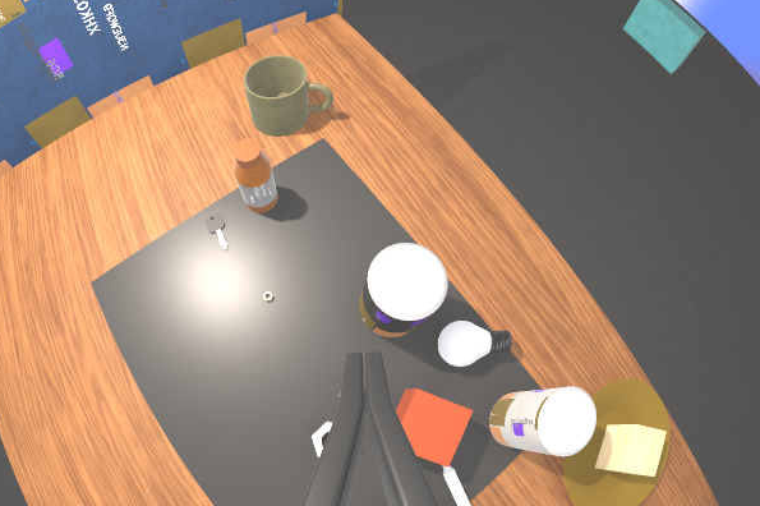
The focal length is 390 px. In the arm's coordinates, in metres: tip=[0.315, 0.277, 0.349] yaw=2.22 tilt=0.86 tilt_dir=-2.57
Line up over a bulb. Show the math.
Bulb: at (470, 343)
Going straight down, the gripper lands at: (341, 385)
Gap right in the picture: about 0.133 m
Gap up in the picture: about 0.035 m
Picture right, in the arm's axes = (cos(yaw), sin(yaw)) = (cos(2.22), sin(2.22)) = (-0.605, 0.797)
Picture up, in the arm's axes = (-sin(yaw), cos(yaw)) = (-0.797, -0.605)
Move = gap right * picture right + gap up * picture up = 0.133 * (-0.605, 0.797) + 0.035 * (-0.797, -0.605) = (-0.108, 0.085) m
Target = tip + move = (0.315, 0.277) + (-0.108, 0.085) = (0.207, 0.362) m
Distance to move = sqrt((-0.108)^2 + 0.085^2) = 0.137 m
Lined up to begin with (within 0.02 m)? 0.137 >= 0.02, so no
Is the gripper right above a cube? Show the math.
Cube: at (432, 424)
Going straight down, the gripper lands at: (341, 385)
Gap right in the picture: about 0.083 m
Gap up in the picture: about -0.044 m
Picture right, in the arm's axes = (cos(yaw), sin(yaw)) = (cos(2.22), sin(2.22)) = (-0.605, 0.797)
Picture up, in the arm's axes = (-sin(yaw), cos(yaw)) = (-0.797, -0.605)
Move = gap right * picture right + gap up * picture up = 0.083 * (-0.605, 0.797) + (-0.044) * (-0.797, -0.605) = (-0.015, 0.093) m
Target = tip + move = (0.315, 0.277) + (-0.015, 0.093) = (0.300, 0.370) m
Distance to move = sqrt((-0.015)^2 + 0.093^2) = 0.094 m
Lined up (within 0.02 m)? 0.094 >= 0.02, so no
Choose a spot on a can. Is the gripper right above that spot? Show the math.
Can: at (402, 289)
Going straight down, the gripper lands at: (341, 385)
Gap right in the picture: about 0.053 m
Gap up in the picture: about 0.080 m
Picture right, in the arm's axes = (cos(yaw), sin(yaw)) = (cos(2.22), sin(2.22)) = (-0.605, 0.797)
Picture up, in the arm's axes = (-sin(yaw), cos(yaw)) = (-0.797, -0.605)
Move = gap right * picture right + gap up * picture up = 0.053 * (-0.605, 0.797) + 0.080 * (-0.797, -0.605) = (-0.096, -0.006) m
Target = tip + move = (0.315, 0.277) + (-0.096, -0.006) = (0.219, 0.271) m
Distance to move = sqrt((-0.096)^2 + (-0.006)^2) = 0.096 m
Lined up (within 0.02 m)? 0.096 >= 0.02, so no
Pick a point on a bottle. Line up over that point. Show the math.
Bottle: at (254, 176)
Going straight down, the gripper lands at: (341, 385)
Gap right in the picture: about -0.093 m
Gap up in the picture: about 0.214 m
Picture right, in the arm's axes = (cos(yaw), sin(yaw)) = (cos(2.22), sin(2.22)) = (-0.605, 0.797)
Picture up, in the arm's axes = (-sin(yaw), cos(yaw)) = (-0.797, -0.605)
Move = gap right * picture right + gap up * picture up = -0.093 * (-0.605, 0.797) + 0.214 * (-0.797, -0.605) = (-0.114, -0.204) m
Target = tip + move = (0.315, 0.277) + (-0.114, -0.204) = (0.201, 0.073) m
Distance to move = sqrt((-0.114)^2 + (-0.204)^2) = 0.234 m
Lined up to begin with (within 0.02 m)? 0.234 >= 0.02, so no
